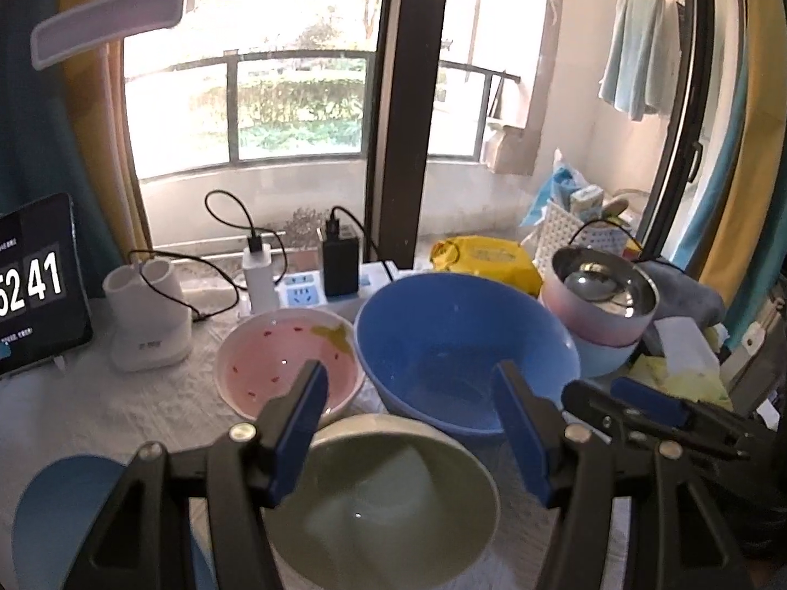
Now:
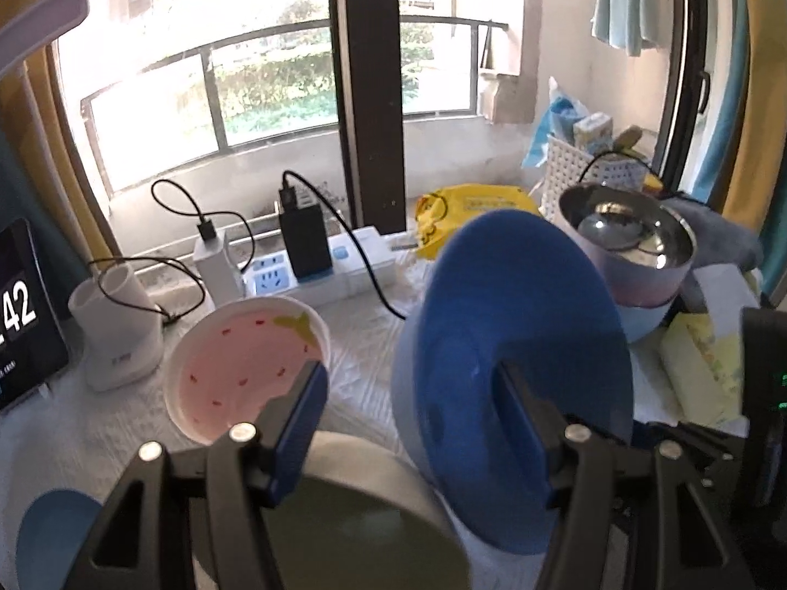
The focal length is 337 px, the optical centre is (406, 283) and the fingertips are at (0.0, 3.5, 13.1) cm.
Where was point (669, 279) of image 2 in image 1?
[633, 326]
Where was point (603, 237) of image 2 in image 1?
[584, 290]
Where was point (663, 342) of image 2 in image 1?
[628, 376]
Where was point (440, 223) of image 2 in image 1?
[453, 266]
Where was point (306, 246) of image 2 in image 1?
[339, 270]
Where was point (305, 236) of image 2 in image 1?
[340, 262]
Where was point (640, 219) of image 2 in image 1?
[615, 277]
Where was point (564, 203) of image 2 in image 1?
[555, 261]
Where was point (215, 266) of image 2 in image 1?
[260, 276]
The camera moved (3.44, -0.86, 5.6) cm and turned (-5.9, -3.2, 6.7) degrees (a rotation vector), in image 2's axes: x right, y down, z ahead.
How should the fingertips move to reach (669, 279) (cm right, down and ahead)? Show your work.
Match in image 1: (633, 326)
Lens distortion: too large to triangulate
Depth ≈ 17.0 cm
Right of the camera ≈ 17.1 cm
Down from the camera ≈ -0.2 cm
From the fingertips = (right, down, depth) − fingertips = (17.1, -0.2, 17.0) − (0.0, 3.5, 13.1) = (17.1, -3.7, 3.9) cm
Would the fingertips close on that exact spot? no
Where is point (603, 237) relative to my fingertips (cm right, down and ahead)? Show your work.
Match in image 1: (584, 290)
Lens distortion: too large to triangulate
Depth ≈ 22.9 cm
Right of the camera ≈ 15.4 cm
Down from the camera ≈ -3.6 cm
From the fingertips = (right, down, depth) − fingertips = (15.4, -3.6, 22.9) − (0.0, 3.5, 13.1) = (15.4, -7.1, 9.8) cm
Would the fingertips close on that exact spot? no
